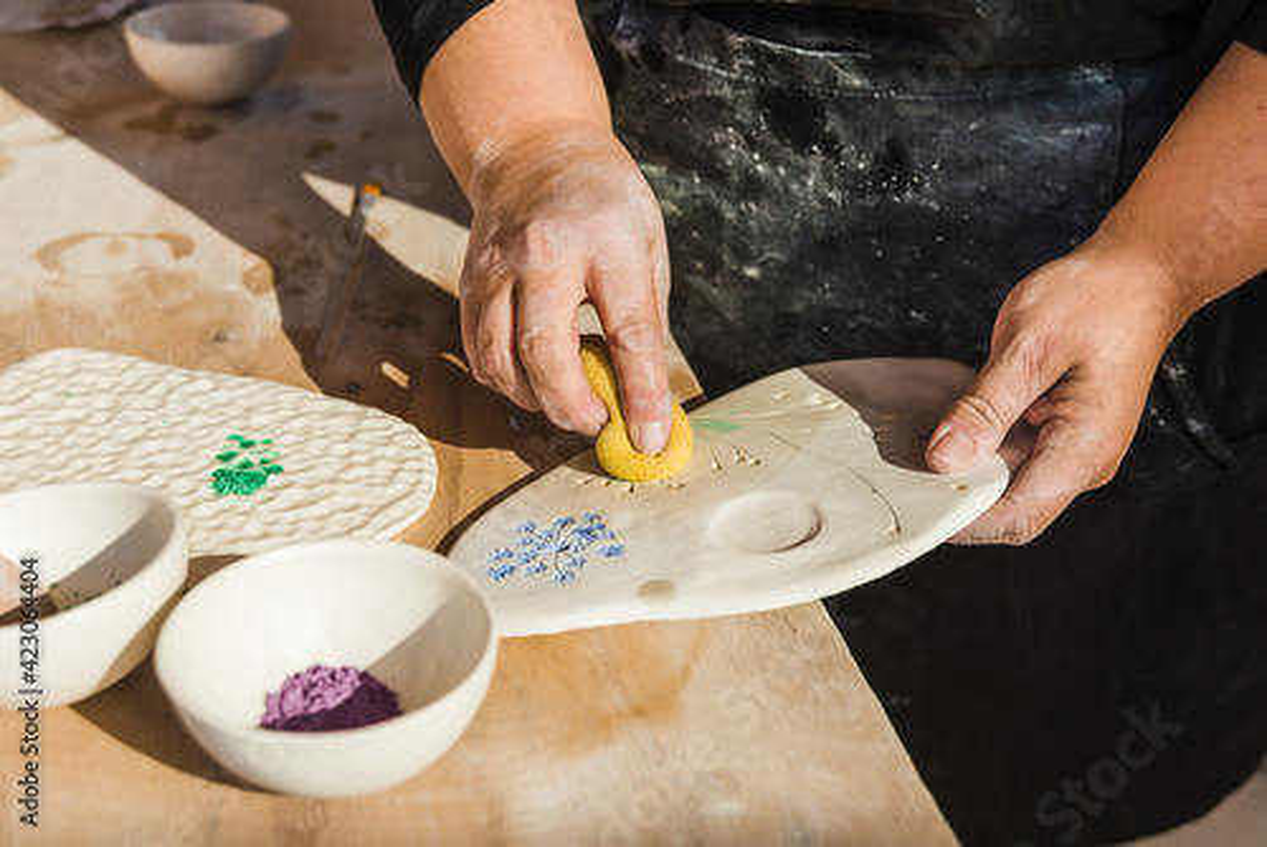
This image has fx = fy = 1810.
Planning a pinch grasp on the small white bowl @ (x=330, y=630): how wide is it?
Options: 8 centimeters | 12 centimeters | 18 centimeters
12 centimeters
